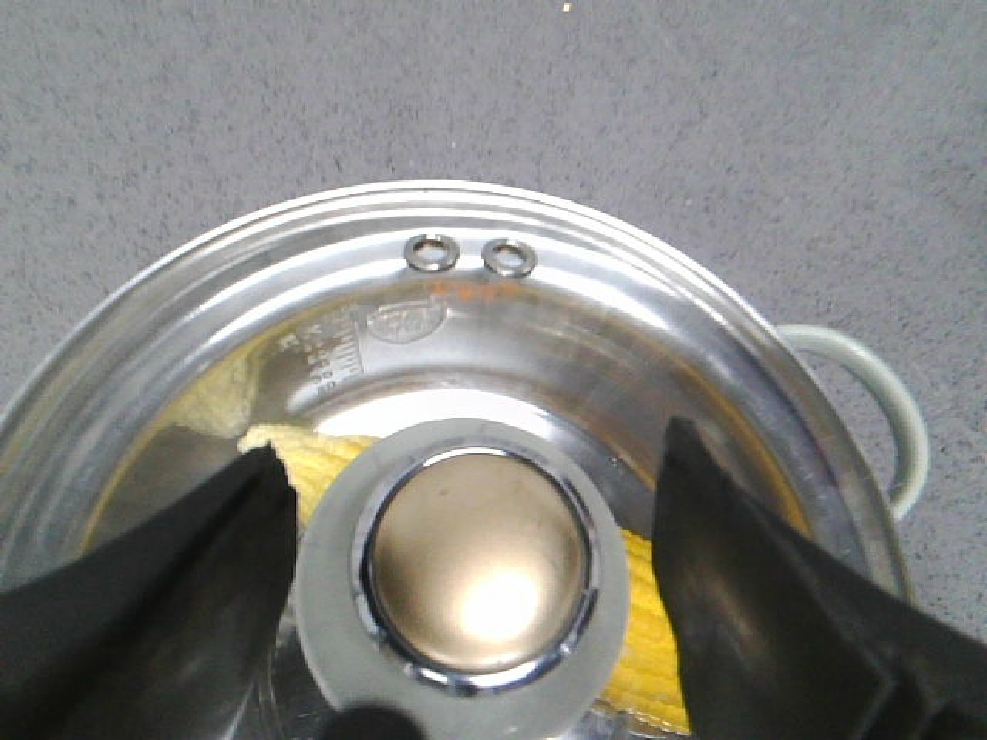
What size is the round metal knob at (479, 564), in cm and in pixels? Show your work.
True size ≈ 3.9 cm
Opposite edges: (423, 467), (534, 659)
Size in the image = sqrt((534 - 423)^2 + (659 - 467)^2) = 222 px
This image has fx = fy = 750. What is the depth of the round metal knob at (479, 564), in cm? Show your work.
Distance from the camera = focal length * true size / size in the image = 750 * 3.9 / 222 = 13.2 cm
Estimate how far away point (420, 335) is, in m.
0.259
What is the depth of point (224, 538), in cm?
9.0
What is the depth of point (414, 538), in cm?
13.7
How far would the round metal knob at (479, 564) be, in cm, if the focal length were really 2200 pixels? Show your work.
Distance from the camera = focal length * true size / size in the image = 2200 * 3.9 / 222 = 38.6 cm
